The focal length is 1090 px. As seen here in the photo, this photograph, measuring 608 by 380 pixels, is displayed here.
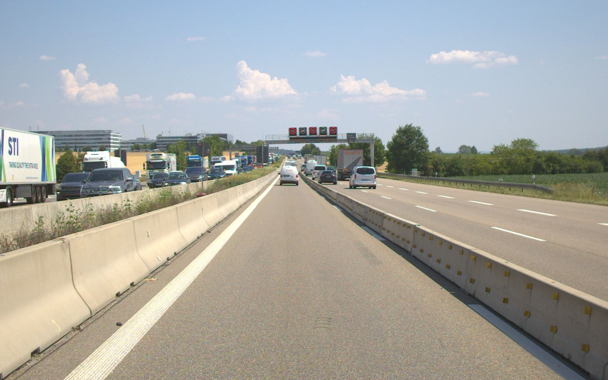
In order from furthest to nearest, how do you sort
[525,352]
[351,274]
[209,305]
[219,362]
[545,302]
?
[351,274], [209,305], [545,302], [525,352], [219,362]

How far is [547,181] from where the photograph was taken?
225ft

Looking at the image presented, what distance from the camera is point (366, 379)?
8.01 m

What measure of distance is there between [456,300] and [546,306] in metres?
3.11

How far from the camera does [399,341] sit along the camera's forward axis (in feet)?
32.1

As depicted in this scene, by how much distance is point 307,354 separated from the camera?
909 cm

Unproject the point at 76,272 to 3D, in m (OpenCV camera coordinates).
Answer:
(-2.28, 0.82, 10.92)

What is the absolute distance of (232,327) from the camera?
10655 millimetres

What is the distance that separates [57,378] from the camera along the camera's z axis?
7.99m

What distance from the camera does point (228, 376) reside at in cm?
810

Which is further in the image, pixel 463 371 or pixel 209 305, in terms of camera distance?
pixel 209 305

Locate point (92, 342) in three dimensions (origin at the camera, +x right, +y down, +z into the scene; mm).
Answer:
(-1867, 1340, 9620)

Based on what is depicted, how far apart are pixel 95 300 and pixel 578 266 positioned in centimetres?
942

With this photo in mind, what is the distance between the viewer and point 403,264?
1783 centimetres

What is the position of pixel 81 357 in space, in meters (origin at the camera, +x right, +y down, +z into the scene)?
(-1.81, 1.36, 8.90)

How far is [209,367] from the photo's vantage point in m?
8.46

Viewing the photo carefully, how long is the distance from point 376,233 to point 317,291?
12.5 m

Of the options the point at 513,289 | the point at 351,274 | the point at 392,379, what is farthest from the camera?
the point at 351,274

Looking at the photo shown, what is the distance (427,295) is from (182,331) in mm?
4130

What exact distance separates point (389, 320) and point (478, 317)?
3.40 feet

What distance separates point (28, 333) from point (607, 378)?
4.43 meters

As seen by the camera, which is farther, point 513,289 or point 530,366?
point 513,289

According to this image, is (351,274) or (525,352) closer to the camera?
(525,352)
